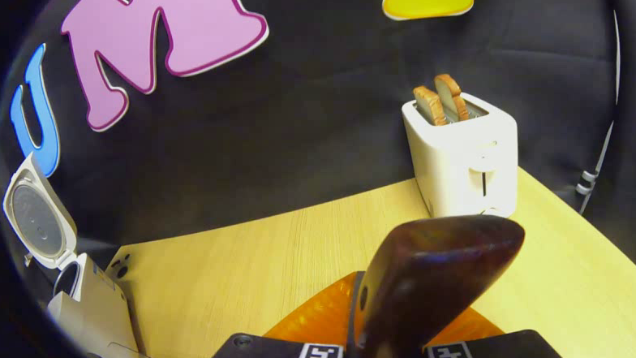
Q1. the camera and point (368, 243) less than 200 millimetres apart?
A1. No

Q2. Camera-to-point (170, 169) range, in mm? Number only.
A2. 417

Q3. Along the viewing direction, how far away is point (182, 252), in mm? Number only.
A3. 520

